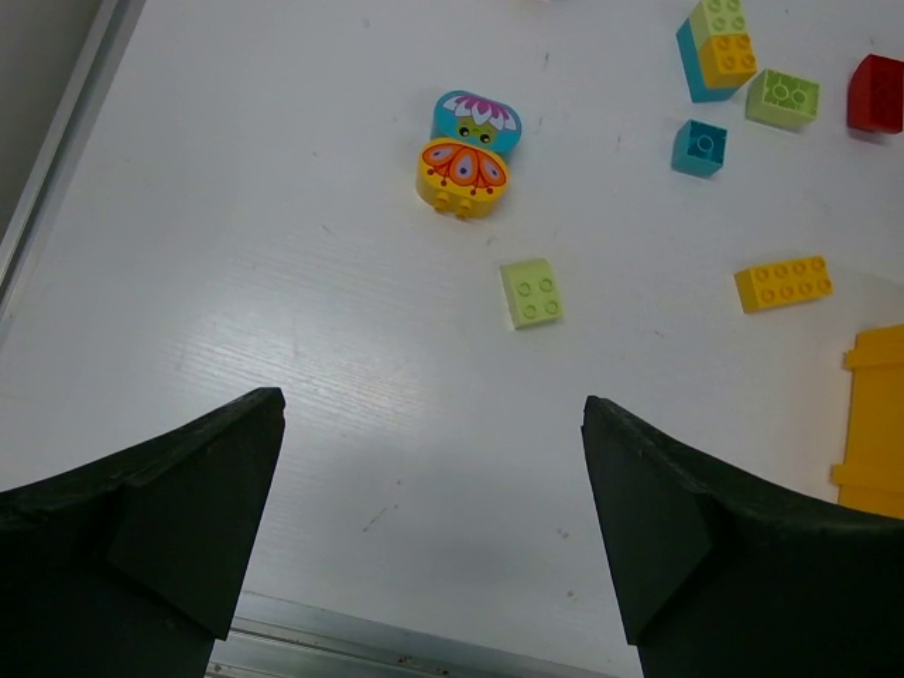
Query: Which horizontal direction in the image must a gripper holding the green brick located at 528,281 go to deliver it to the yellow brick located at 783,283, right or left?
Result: right
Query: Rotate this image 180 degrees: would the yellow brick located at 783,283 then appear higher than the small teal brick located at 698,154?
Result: yes
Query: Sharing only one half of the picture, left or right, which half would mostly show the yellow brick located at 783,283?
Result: right
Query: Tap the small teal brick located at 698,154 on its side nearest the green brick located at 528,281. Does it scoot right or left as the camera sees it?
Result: right
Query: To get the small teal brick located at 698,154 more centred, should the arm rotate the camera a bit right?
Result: yes
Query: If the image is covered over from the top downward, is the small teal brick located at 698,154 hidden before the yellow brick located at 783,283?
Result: yes
